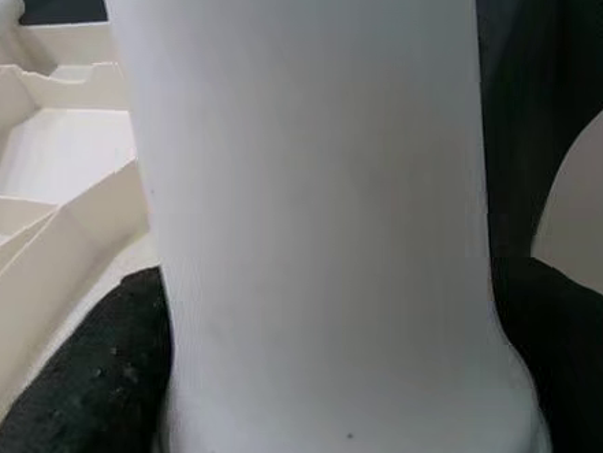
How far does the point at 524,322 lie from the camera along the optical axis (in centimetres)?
7.2

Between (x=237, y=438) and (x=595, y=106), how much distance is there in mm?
442

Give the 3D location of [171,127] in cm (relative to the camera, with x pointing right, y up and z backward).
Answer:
(-1.4, 1.0, -5.9)

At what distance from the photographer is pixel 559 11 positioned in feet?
1.234

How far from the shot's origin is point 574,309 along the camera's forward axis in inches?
2.73

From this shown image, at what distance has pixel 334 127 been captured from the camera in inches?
2.17

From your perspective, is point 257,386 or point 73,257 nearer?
point 257,386

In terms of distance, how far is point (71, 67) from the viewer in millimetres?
407

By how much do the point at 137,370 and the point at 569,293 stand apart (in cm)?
5.5

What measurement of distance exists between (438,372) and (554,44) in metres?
0.378

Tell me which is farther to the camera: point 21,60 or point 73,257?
point 21,60

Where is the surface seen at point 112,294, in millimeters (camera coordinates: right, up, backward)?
(-26, -10, -77)

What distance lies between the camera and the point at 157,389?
6.7 cm

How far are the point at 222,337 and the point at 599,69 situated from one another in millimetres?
419

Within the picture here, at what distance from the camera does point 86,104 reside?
37.0 cm

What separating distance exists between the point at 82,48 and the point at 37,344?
23.7 cm

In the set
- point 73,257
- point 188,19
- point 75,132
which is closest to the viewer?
point 188,19

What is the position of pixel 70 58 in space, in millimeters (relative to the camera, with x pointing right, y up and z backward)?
(-170, 123, -407)

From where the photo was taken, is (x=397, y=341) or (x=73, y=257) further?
(x=73, y=257)

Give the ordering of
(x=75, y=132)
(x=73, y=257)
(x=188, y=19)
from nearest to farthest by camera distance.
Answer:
(x=188, y=19) → (x=73, y=257) → (x=75, y=132)

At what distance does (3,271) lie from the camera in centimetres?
24.9

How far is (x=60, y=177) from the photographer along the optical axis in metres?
0.328
